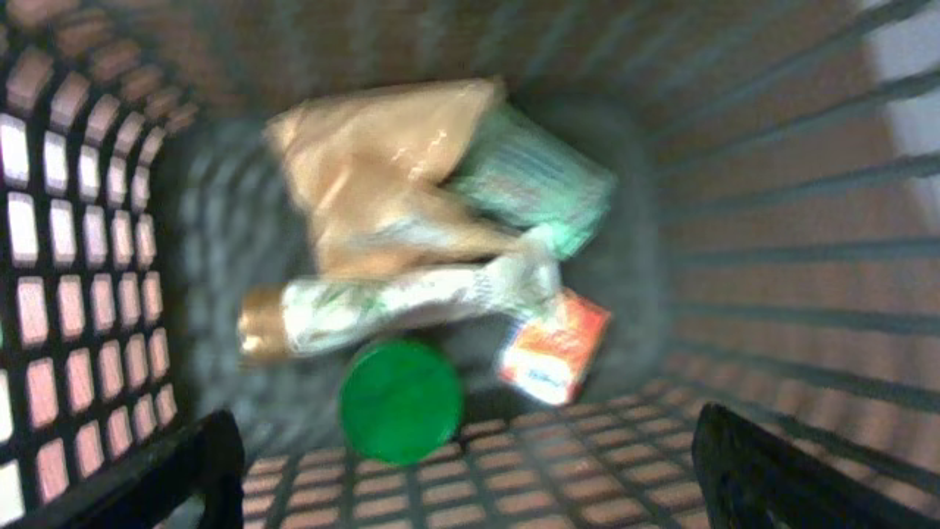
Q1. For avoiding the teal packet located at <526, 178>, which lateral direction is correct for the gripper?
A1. Left

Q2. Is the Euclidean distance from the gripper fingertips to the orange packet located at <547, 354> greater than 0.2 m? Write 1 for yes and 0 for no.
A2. 1

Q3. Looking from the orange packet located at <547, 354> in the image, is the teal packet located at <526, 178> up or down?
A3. Up

